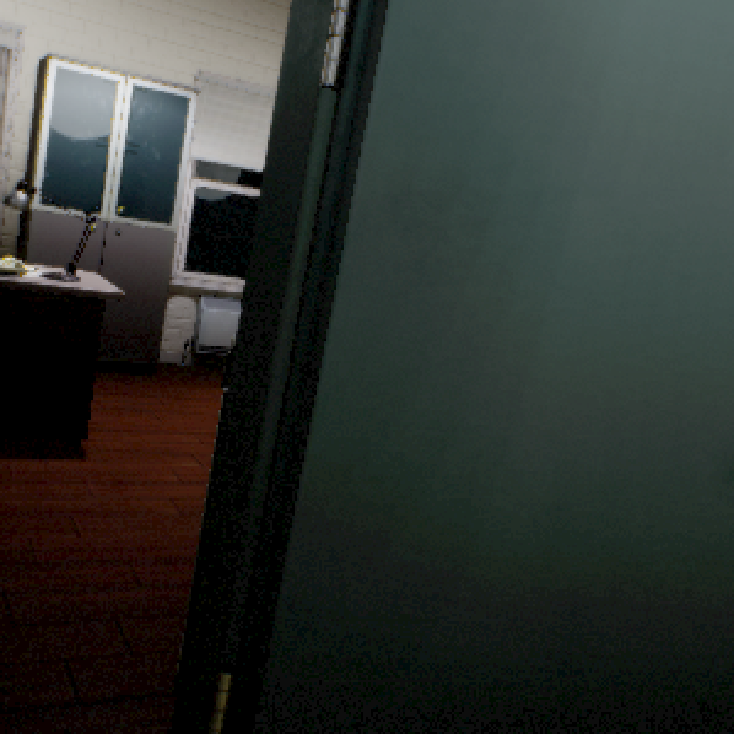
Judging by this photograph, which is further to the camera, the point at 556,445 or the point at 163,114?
the point at 163,114

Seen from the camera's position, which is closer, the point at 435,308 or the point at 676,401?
the point at 435,308

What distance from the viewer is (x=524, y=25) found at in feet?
4.95

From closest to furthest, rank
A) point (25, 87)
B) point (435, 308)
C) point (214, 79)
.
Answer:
point (435, 308), point (25, 87), point (214, 79)

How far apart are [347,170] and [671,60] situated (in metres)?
0.73

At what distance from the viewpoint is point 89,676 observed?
2221mm

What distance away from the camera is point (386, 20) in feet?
4.55

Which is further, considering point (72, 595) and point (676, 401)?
point (72, 595)

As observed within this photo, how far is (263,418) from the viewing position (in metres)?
1.56

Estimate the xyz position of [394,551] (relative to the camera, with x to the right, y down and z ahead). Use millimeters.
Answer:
(44, 380, 1664)

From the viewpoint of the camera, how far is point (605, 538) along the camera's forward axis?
192cm

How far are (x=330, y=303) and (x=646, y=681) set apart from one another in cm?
133

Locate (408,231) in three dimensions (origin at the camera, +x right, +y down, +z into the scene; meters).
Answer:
(0.07, -0.26, 1.50)

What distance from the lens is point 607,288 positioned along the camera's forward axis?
175 centimetres

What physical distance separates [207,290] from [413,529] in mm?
5313

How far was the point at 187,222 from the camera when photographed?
6.54m

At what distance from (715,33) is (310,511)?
4.22ft

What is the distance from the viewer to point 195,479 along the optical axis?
3.99 metres

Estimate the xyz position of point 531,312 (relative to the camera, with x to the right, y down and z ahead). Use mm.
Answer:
(325, -114, 1673)

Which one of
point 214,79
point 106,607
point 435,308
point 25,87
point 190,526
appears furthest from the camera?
point 214,79

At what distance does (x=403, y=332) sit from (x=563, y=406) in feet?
1.43

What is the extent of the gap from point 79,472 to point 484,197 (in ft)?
9.40

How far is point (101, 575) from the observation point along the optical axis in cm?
281
